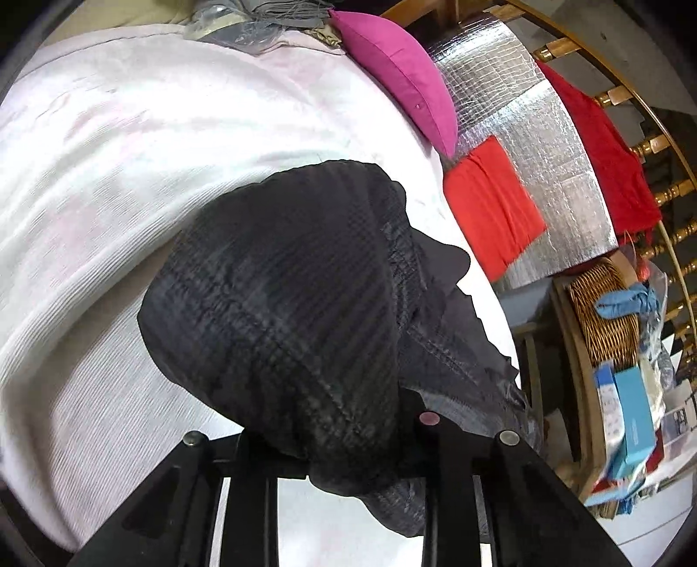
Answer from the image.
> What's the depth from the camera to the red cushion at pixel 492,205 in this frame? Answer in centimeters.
72.1 cm
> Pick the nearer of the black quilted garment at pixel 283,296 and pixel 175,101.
The black quilted garment at pixel 283,296
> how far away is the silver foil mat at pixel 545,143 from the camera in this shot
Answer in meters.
0.626 m
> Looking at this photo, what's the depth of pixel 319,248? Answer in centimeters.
10.1 cm
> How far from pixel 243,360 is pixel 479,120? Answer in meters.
1.020 m
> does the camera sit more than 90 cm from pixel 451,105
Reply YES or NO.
NO
